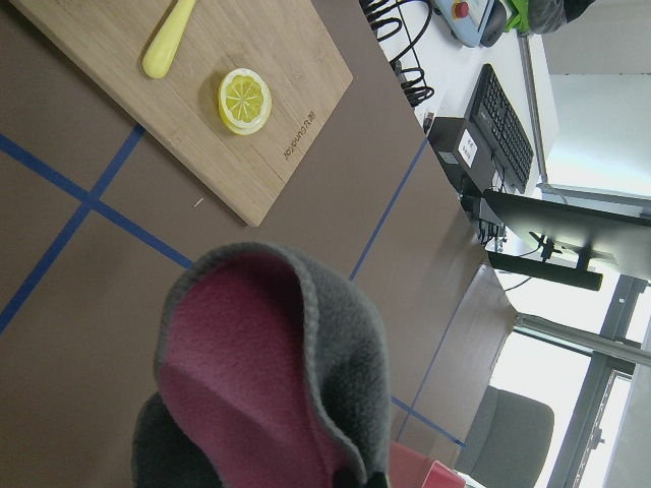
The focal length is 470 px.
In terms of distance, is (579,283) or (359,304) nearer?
(359,304)

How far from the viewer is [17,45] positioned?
1.152 ft

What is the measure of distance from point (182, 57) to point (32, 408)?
0.34 meters

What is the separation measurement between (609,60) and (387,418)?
230.8cm

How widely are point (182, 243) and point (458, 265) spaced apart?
0.68 m

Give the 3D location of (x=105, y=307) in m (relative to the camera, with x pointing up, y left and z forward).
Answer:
(-0.057, 0.208, 0.446)

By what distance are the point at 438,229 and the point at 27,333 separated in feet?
2.30

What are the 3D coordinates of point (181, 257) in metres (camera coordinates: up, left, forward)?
(-0.011, 0.152, 0.497)

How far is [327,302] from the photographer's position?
0.556 feet

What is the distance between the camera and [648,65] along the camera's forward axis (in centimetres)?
190.0

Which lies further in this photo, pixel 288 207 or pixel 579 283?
pixel 579 283

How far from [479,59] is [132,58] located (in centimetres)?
90.8

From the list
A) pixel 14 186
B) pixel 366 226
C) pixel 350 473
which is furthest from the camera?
pixel 366 226

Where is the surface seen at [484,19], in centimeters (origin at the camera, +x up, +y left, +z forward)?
(49.0, -34.2, 101.8)

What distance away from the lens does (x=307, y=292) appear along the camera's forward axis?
0.17 m

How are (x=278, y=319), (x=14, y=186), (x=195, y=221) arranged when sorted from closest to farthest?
(x=278, y=319)
(x=14, y=186)
(x=195, y=221)

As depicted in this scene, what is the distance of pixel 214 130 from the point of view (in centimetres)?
47.5

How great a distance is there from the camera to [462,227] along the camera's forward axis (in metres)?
0.98

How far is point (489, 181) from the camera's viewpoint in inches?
44.47

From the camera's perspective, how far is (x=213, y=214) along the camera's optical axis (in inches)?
20.27

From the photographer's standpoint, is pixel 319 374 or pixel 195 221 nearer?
pixel 319 374

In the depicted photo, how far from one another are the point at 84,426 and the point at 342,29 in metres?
0.53

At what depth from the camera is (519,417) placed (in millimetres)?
2032
